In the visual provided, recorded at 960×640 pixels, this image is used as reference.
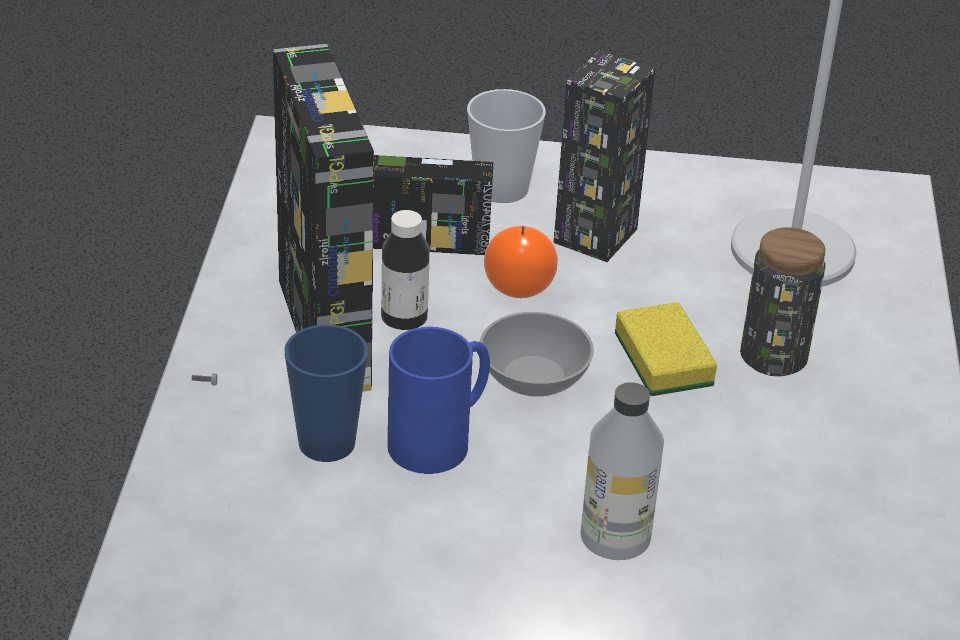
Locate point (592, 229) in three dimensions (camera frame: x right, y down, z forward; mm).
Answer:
(120, -97, 2071)

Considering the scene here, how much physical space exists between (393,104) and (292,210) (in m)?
1.87

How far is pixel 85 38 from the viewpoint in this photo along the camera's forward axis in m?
3.87

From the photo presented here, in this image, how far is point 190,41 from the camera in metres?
3.88

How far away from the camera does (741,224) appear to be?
2129mm

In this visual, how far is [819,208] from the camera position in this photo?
2185mm

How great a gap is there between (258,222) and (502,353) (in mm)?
350

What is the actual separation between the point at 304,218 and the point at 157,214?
163.8cm

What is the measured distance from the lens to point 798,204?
2.07m

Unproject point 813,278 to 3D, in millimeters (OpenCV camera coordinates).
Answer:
(322, -40, 1871)

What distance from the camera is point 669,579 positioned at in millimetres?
1715

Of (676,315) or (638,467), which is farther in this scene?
(676,315)

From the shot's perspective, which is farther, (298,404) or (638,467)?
(298,404)

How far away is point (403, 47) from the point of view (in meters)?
3.90

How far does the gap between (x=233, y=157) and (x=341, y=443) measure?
182.8 centimetres

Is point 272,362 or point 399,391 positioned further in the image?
point 272,362

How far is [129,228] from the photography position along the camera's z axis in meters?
3.37
